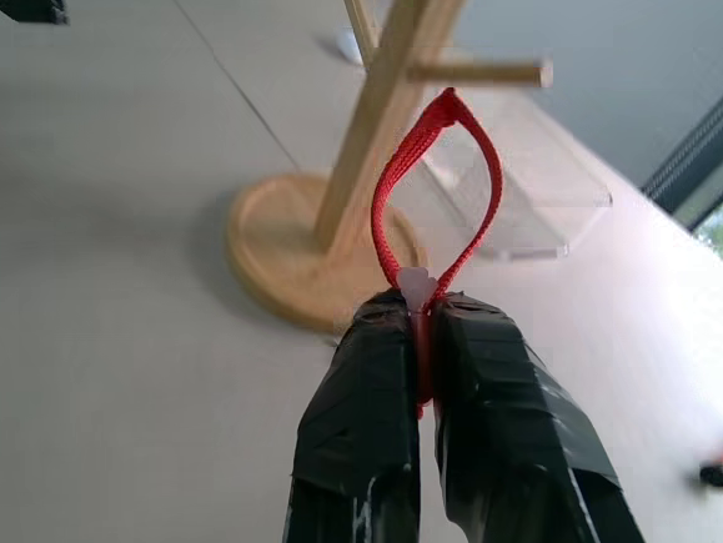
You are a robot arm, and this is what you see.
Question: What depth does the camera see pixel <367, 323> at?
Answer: Approx. 8 cm

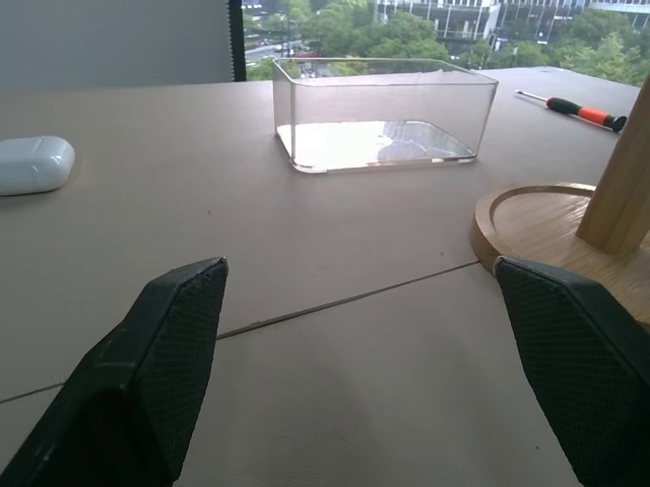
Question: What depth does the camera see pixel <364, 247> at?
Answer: Approx. 22 cm

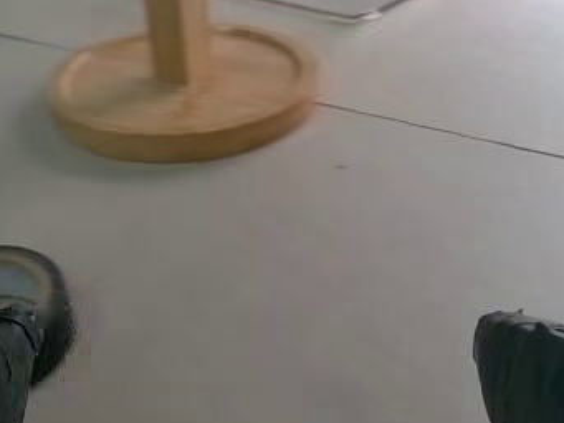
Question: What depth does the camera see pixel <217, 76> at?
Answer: Approx. 30 cm

